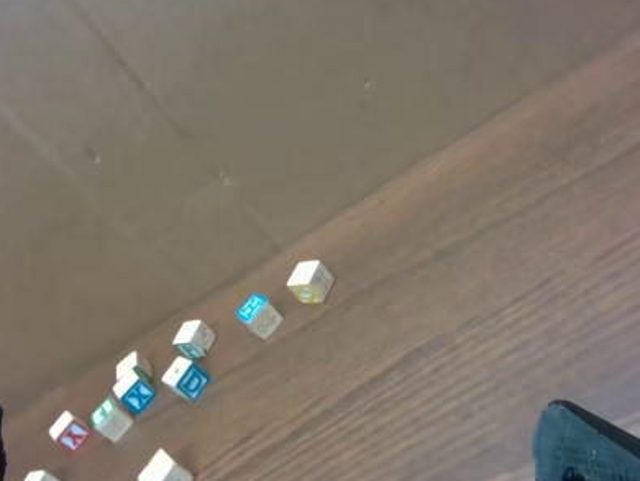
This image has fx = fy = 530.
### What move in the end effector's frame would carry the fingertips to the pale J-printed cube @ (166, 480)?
left: 9.6 centimeters; down: 29.9 centimeters; forward: 24.2 centimeters

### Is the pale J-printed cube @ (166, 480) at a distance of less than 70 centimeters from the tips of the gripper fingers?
yes

